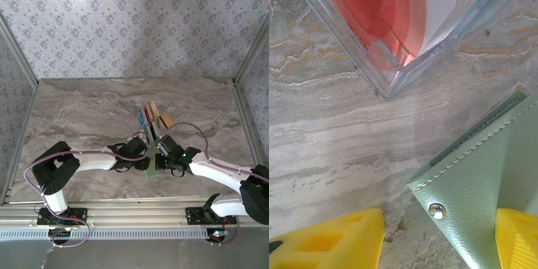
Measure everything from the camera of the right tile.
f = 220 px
Verify: TCP axis passes within 30 mm of the card holder near (529, 159). True or false?
false
In 3D, how far are the fingertips from the white-and-red card near (392, 22)?
About 75 mm from the white-and-red card near (392, 22).
Quick check: fingertips to the card holder near (529, 159), along the approach axis, how far?
It's 11 mm.
